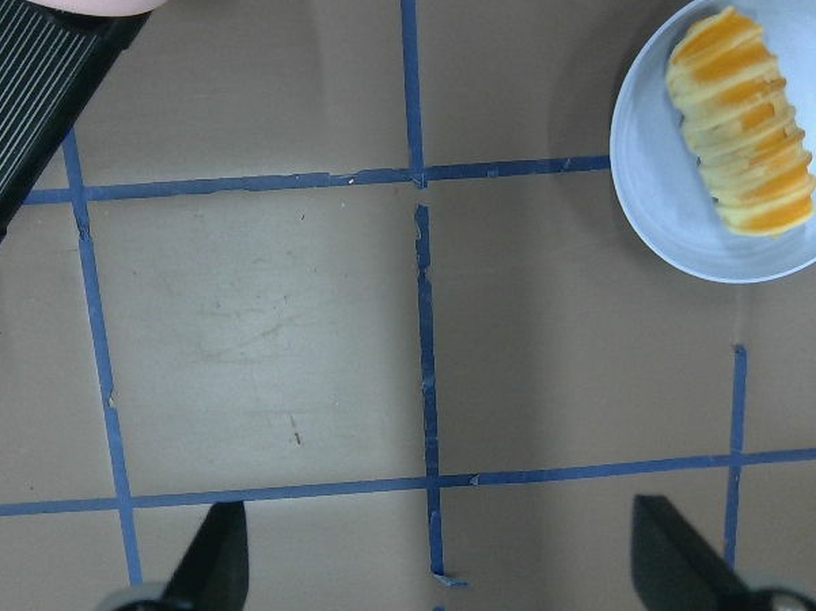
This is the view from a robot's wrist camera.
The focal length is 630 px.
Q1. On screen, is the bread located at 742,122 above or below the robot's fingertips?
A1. The bread located at 742,122 appears above the robot's fingertips in the picture.

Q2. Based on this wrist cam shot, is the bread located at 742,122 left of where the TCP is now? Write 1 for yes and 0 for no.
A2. 0

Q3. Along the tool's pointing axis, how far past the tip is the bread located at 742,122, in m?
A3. 0.260 meters ahead.

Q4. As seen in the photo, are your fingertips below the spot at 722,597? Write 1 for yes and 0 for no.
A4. 0.

